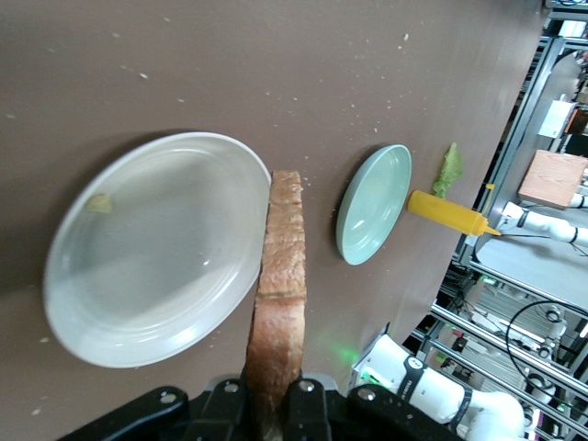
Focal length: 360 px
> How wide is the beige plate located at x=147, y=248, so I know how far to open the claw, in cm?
~19.9 centimetres
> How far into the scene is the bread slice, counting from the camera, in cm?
~12.4 centimetres
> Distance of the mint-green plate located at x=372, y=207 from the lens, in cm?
~59.8 centimetres
